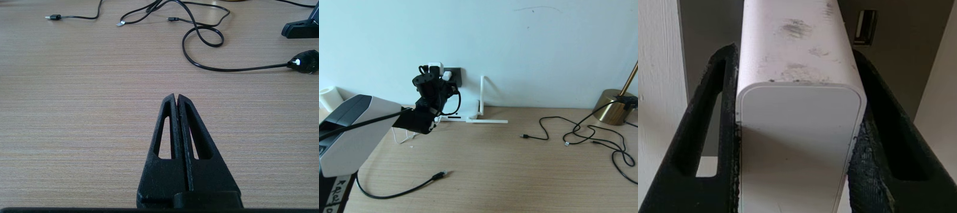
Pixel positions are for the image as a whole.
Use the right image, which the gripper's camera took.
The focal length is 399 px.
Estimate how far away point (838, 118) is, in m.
0.096
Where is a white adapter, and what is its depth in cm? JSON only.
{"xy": [796, 94], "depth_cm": 9.2}
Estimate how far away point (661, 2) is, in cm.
13.4
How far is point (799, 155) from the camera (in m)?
0.104
